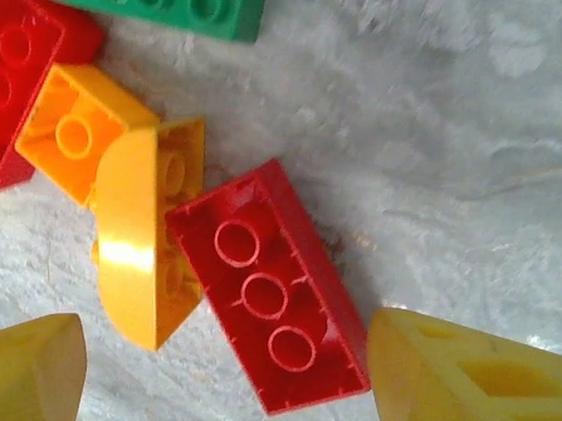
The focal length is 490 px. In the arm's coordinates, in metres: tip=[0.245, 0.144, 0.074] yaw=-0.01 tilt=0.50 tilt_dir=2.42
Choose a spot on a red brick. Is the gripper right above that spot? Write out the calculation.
Red brick: at (268, 287)
Spot straight below the gripper: (285, 263)
Gap right in the image ≈ -0.006 m
Gap up in the image ≈ -0.009 m
Image right, in the arm's axes = (cos(yaw), sin(yaw)) = (cos(-0.01), sin(-0.01)) = (1.000, -0.010)
Image up, in the arm's axes = (-sin(yaw), cos(yaw)) = (0.010, 1.000)
Move = gap right × image right + gap up × image up = -0.006 × (1.000, -0.010) + (-0.009) × (0.010, 1.000) = (-0.006, -0.009) m
Goal = tip + move = (0.245, 0.144) + (-0.006, -0.009) = (0.239, 0.135) m
Distance to move = √((-0.006)² + (-0.009)²) = 0.011 m
Lined up (within 0.02 m)? 0.011 < 0.02, so yes
